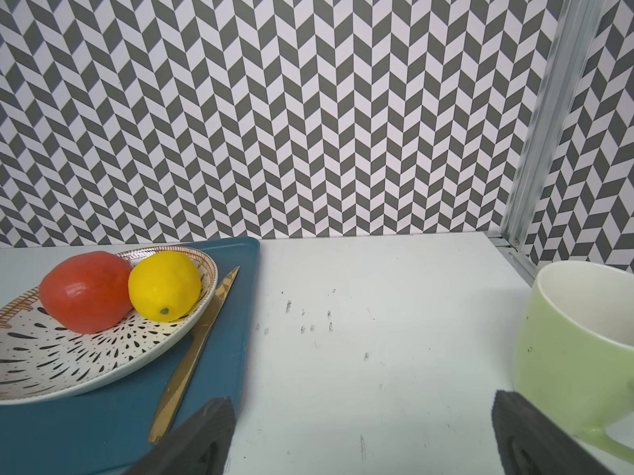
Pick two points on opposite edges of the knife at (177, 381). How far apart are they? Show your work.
Actual size ≈ 18.9 cm
Edge pixels: (151, 442), (225, 276)
Size in the image = √((225 - 151)² + (442 - 276)²) = 182 px
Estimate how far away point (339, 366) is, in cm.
25.9
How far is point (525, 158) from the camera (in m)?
0.440
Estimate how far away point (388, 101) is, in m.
0.400
